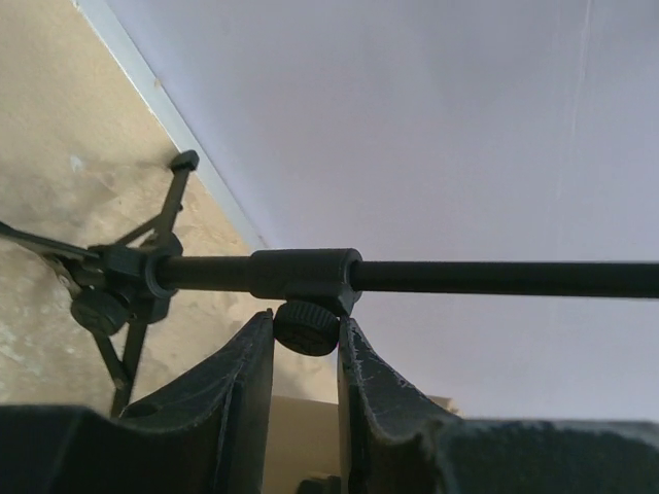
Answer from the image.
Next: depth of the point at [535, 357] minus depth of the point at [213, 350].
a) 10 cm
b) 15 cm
a
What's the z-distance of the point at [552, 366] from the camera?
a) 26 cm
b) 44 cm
b
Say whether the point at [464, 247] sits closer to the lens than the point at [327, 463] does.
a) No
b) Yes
a
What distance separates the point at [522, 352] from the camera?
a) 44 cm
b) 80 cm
a
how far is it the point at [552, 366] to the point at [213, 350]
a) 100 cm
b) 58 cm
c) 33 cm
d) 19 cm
c
